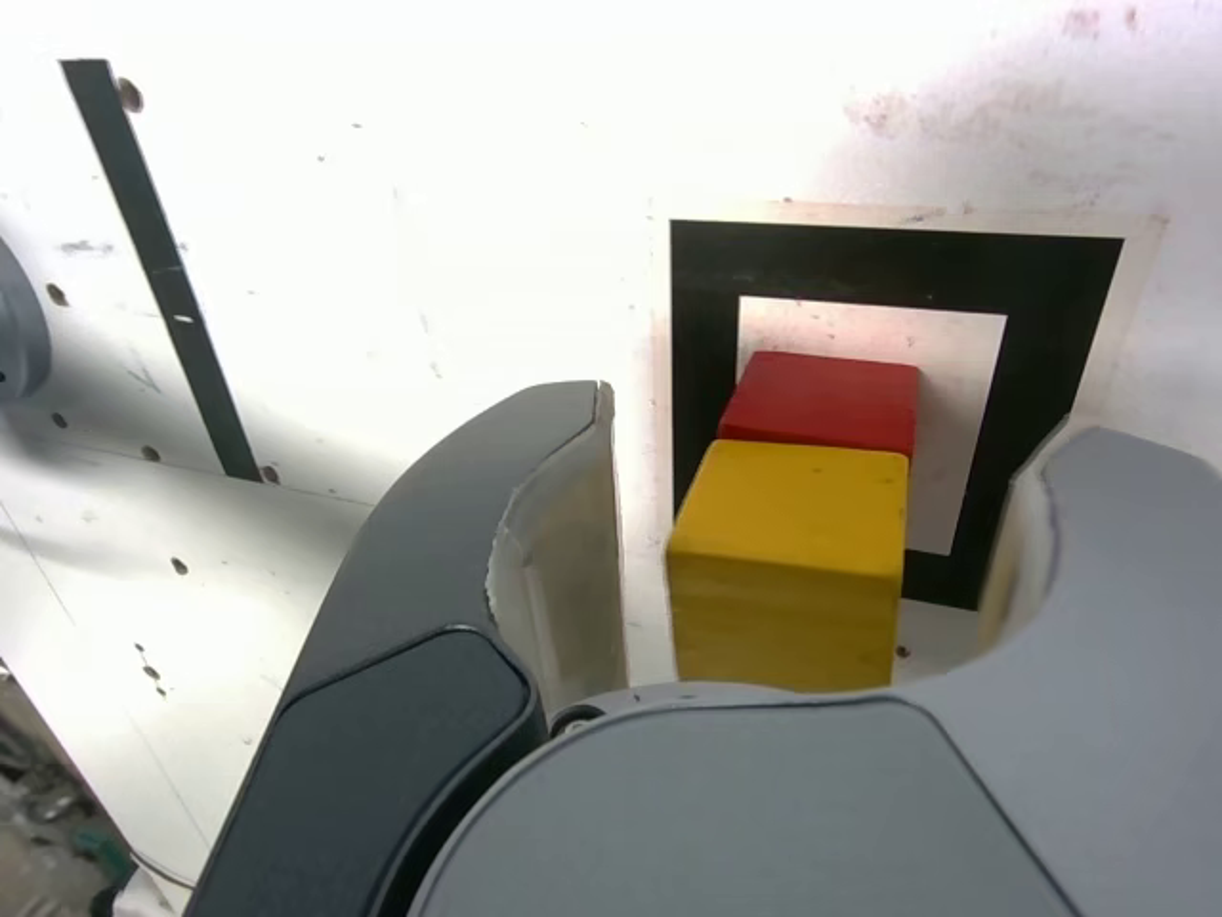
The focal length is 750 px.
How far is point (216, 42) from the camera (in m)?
0.202
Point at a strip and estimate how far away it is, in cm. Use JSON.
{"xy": [153, 268], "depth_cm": 25.6}
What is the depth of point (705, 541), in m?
0.131
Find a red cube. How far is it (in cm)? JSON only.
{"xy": [823, 402], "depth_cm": 16.8}
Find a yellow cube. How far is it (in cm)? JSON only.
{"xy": [791, 553], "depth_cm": 12.7}
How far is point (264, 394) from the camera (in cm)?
26.9
